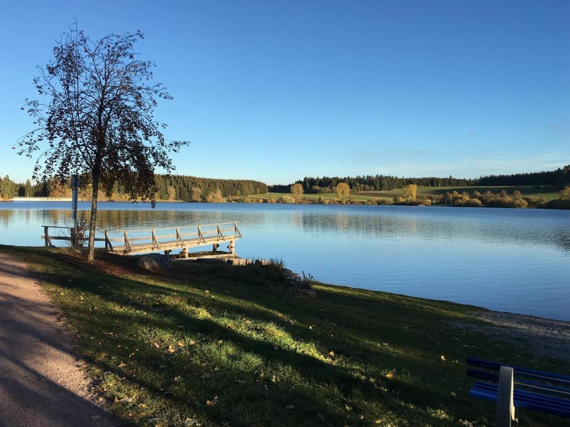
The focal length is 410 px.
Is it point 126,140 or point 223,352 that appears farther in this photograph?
point 126,140

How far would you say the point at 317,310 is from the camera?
10632 millimetres

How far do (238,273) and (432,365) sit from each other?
896cm

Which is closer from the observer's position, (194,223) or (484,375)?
(484,375)

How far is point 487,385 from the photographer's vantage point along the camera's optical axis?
4585 mm

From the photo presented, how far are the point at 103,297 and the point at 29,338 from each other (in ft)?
8.16

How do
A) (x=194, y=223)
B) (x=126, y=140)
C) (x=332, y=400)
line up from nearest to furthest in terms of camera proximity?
1. (x=332, y=400)
2. (x=126, y=140)
3. (x=194, y=223)

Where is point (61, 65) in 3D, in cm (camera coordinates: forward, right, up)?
(1231, -677, 447)

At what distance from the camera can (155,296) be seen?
8.87 meters

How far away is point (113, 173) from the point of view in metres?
12.6

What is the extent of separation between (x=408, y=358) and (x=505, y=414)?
399 cm

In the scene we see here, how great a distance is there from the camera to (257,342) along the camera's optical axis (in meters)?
6.46

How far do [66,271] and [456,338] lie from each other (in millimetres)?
10456

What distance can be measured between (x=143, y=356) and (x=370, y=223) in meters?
60.7

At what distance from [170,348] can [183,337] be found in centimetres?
52

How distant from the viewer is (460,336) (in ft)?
34.2

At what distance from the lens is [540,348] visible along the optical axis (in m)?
9.81

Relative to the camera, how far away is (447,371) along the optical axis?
706 centimetres

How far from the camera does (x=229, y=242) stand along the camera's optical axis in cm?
3544

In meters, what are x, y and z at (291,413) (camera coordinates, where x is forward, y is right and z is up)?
(4.41, 0.07, -2.17)

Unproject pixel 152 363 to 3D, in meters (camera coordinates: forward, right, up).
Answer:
(5.42, -1.76, -2.00)

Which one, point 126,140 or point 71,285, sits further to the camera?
point 126,140

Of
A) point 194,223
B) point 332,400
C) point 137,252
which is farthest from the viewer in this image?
point 194,223
